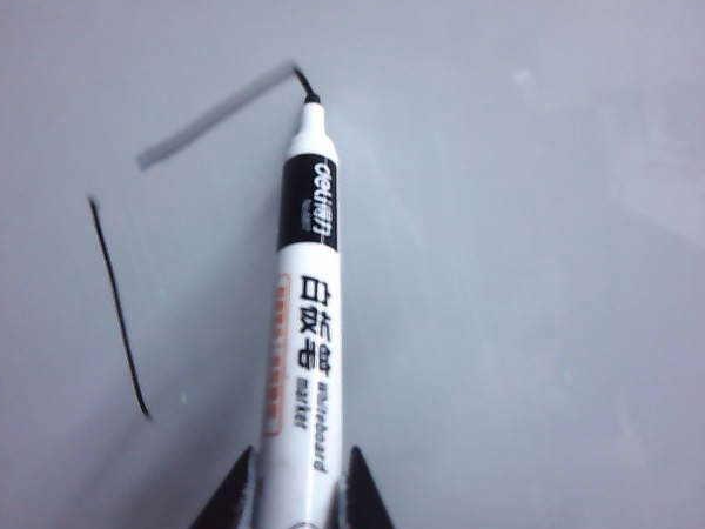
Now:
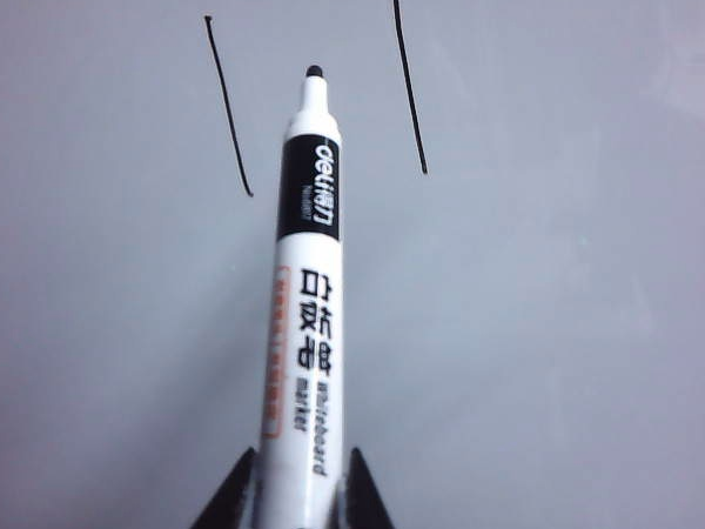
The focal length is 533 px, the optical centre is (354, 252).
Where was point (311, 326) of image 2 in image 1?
moved
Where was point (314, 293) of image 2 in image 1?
moved
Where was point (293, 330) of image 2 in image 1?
moved
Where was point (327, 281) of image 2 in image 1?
moved
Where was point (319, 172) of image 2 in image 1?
moved
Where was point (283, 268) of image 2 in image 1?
moved
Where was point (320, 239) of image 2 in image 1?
moved
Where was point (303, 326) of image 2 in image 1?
moved
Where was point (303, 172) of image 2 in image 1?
moved
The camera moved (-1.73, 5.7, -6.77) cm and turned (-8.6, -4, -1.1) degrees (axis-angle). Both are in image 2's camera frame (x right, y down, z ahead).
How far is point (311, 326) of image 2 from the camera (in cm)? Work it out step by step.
Same point in image 1: it moved, so can't triangulate
Estimated depth ≈ 10.5 cm
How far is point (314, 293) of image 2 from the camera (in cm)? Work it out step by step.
Same point in image 1: it moved, so can't triangulate
Estimated depth ≈ 10.9 cm
